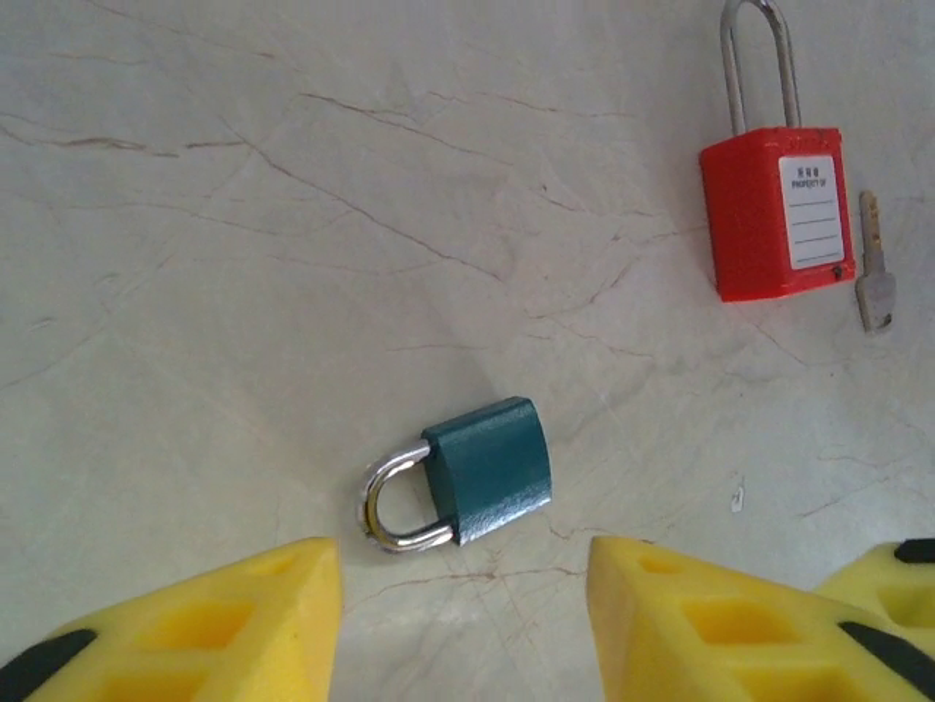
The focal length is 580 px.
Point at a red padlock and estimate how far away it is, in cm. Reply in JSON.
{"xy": [775, 179], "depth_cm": 15.0}
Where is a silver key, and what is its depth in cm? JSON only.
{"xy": [878, 284], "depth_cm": 21.1}
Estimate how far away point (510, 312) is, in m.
0.133
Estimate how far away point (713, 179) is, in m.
0.162
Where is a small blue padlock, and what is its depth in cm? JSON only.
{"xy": [485, 457], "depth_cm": 11.6}
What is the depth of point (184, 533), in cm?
9.9
